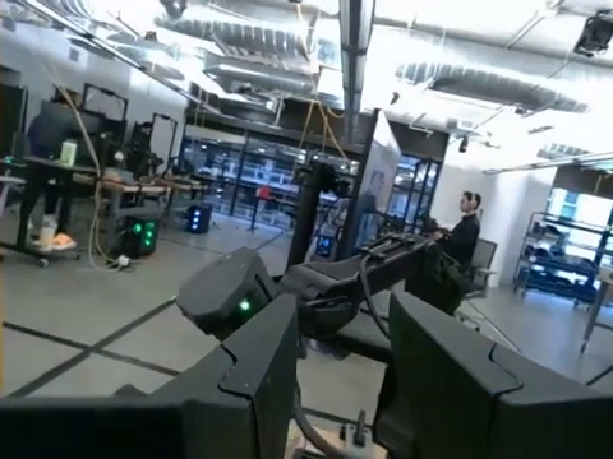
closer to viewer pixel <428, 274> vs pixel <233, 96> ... pixel <428, 274>
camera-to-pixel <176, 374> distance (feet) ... 8.4
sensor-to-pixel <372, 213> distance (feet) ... 4.0
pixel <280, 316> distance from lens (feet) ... 0.3
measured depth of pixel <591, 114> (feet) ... 13.9
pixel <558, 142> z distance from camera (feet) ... 17.1
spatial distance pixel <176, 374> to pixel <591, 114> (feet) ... 15.0
